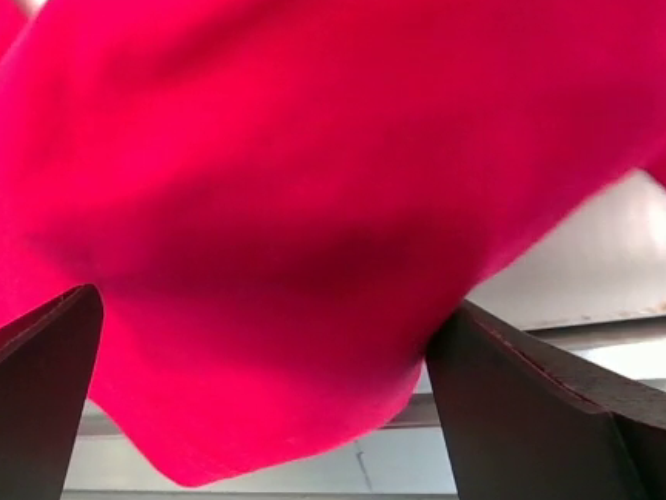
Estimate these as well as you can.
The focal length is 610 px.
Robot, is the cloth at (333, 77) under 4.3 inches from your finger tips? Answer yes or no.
Yes.
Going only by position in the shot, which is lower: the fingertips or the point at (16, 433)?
The point at (16, 433).
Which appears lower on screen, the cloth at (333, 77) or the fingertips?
The fingertips.
